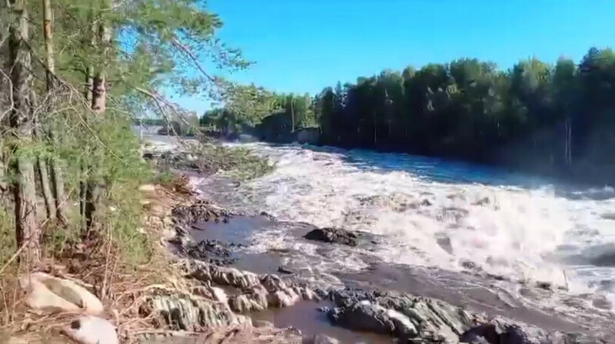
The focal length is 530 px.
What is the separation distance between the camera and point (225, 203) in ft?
51.1

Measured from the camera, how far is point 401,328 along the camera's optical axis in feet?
19.4

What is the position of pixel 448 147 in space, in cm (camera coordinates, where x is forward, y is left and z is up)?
(3203, -850, 150)

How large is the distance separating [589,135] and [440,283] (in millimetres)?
19923

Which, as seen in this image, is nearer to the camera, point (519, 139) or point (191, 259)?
point (191, 259)

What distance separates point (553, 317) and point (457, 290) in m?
1.37

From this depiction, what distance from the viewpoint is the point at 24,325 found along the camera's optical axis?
130 inches

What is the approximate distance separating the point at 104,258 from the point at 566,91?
25.4m

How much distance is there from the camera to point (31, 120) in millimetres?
3525

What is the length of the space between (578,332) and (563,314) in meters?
0.63

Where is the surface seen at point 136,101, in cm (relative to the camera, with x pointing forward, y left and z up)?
(554, 178, 73)

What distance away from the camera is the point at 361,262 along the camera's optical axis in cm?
920

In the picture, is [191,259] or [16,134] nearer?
[16,134]

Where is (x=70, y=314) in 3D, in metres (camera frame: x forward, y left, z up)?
(3.57, 1.59, -0.96)

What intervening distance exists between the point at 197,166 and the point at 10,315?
296 cm

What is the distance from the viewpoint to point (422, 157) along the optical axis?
3281cm

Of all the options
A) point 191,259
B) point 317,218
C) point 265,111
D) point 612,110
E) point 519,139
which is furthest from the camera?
point 519,139

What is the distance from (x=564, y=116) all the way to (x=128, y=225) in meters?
25.2

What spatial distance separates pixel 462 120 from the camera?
1238 inches

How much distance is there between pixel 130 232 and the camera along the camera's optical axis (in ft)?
15.2

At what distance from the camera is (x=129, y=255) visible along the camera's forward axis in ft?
14.6

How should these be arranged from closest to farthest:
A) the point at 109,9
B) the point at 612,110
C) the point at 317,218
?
1. the point at 109,9
2. the point at 317,218
3. the point at 612,110

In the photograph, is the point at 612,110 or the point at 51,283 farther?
the point at 612,110
